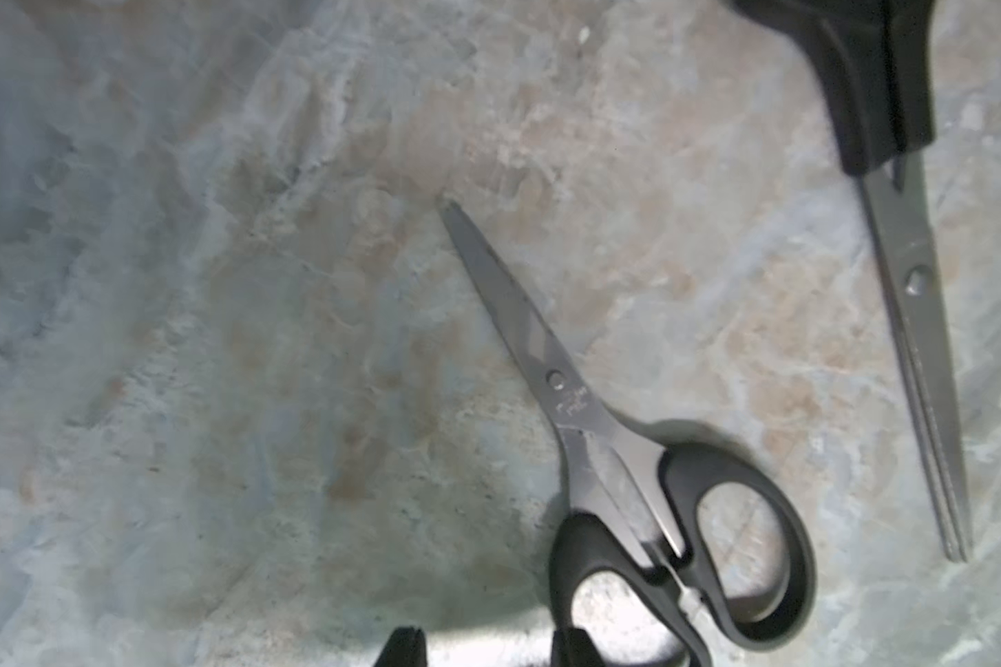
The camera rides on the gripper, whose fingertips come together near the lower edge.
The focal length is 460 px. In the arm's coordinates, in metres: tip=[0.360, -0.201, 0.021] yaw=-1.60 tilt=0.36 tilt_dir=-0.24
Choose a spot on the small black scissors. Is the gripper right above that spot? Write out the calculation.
Small black scissors: pixel (622, 483)
Going straight down, the gripper lands at: (484, 613)
Gap right in the image ≈ 0.032 m
Gap up in the image ≈ 0.028 m
Image right, in the arm's axes = (cos(yaw), sin(yaw)) = (cos(-1.60), sin(-1.60)) = (-0.029, -1.000)
Image up, in the arm's axes = (-sin(yaw), cos(yaw)) = (1.000, -0.029)
Move = gap right · image right + gap up · image up = 0.032 · (-0.029, -1.000) + 0.028 · (1.000, -0.029) = (0.027, -0.033) m
Target = tip + move = (0.360, -0.201) + (0.027, -0.033) = (0.387, -0.234) m
Length of the move = √(0.027² + (-0.033)²) = 0.043 m
Lined up (within 0.02 m)? 0.043 ≥ 0.02, so no
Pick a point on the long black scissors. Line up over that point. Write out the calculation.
Long black scissors: pixel (908, 277)
Going straight down, the gripper lands at: (484, 613)
Gap right in the image ≈ 0.095 m
Gap up in the image ≈ 0.072 m
Image right, in the arm's axes = (cos(yaw), sin(yaw)) = (cos(-1.60), sin(-1.60)) = (-0.029, -1.000)
Image up, in the arm's axes = (-sin(yaw), cos(yaw)) = (1.000, -0.029)
Move = gap right · image right + gap up · image up = 0.095 · (-0.029, -1.000) + 0.072 · (1.000, -0.029) = (0.069, -0.097) m
Target = tip + move = (0.360, -0.201) + (0.069, -0.097) = (0.429, -0.298) m
Length of the move = √(0.069² + (-0.097)²) = 0.119 m
Lined up already (within 0.02 m)? 0.119 ≥ 0.02, so no
